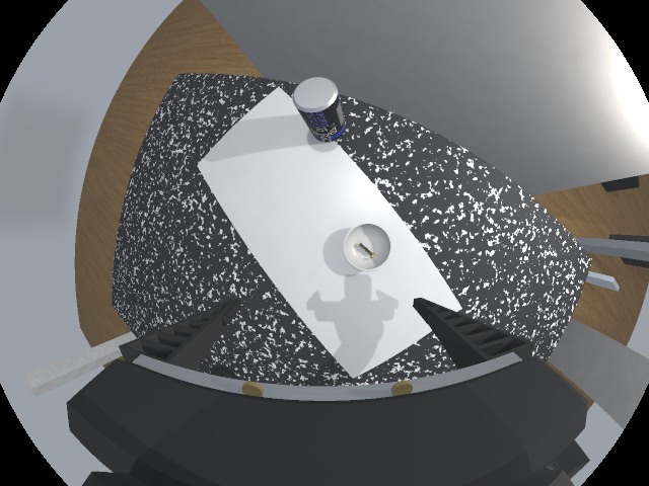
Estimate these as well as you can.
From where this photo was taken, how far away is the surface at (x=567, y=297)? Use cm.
28.7 cm
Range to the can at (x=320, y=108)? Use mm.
260 mm
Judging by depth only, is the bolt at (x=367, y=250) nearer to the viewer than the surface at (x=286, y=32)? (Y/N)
Y
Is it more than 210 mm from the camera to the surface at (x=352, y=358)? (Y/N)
Y
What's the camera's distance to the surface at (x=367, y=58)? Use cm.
48.8 cm
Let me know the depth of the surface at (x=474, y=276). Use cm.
34.3 cm
